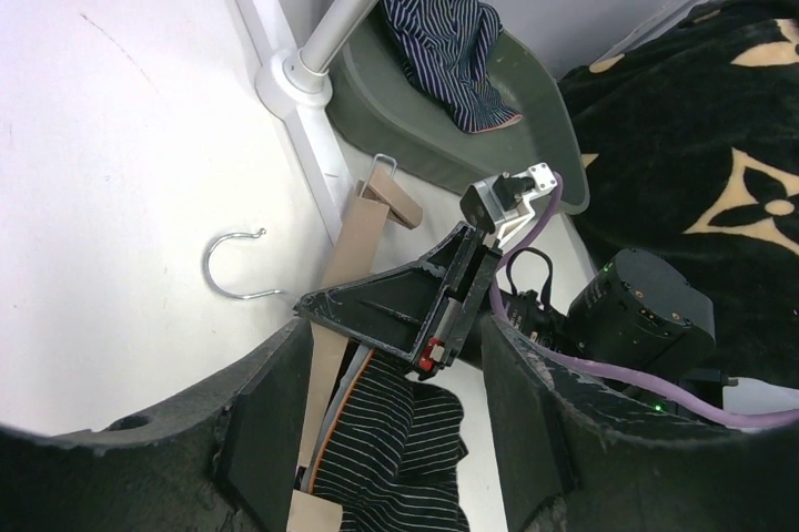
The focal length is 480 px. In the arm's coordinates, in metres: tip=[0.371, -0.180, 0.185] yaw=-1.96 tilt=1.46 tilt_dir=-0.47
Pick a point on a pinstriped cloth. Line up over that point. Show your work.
Pinstriped cloth: pixel (394, 451)
Where the gripper would land: (213, 432)
Error right in the picture: about 0.090 m
Error up in the picture: about -0.009 m
Picture right, in the arm's axes = (cos(yaw), sin(yaw)) = (cos(-1.96), sin(-1.96)) = (-0.379, -0.925)
Picture up, in the arm's axes = (-sin(yaw), cos(yaw)) = (0.925, -0.379)
Move = error right * picture right + error up * picture up = 0.090 * (-0.379, -0.925) + (-0.009) * (0.925, -0.379) = (-0.042, -0.080) m
Target = tip + move = (0.371, -0.180) + (-0.042, -0.080) = (0.329, -0.260) m
Length of the move = sqrt((-0.042)^2 + (-0.080)^2) = 0.090 m
Already lined up (within 0.02 m)? 0.090 >= 0.02, so no
